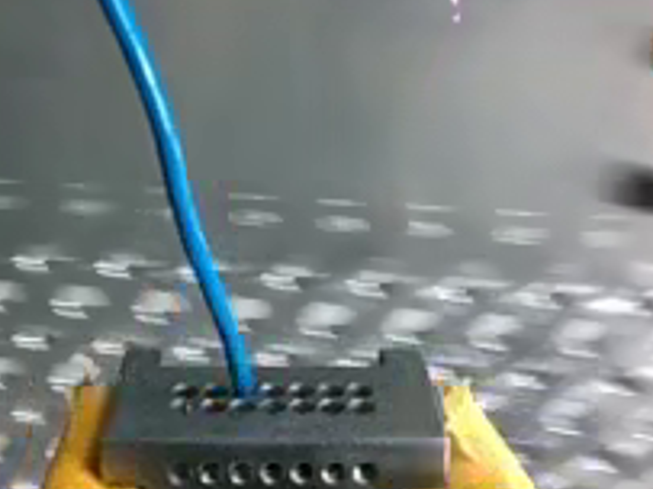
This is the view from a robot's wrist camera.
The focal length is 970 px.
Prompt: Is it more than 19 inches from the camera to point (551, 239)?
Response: no

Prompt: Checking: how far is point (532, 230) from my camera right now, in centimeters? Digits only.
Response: 22.3

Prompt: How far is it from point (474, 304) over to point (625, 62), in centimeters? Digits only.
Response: 6.1

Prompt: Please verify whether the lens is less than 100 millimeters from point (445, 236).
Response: no

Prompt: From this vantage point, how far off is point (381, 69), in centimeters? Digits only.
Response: 21.4

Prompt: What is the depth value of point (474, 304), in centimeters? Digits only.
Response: 22.7

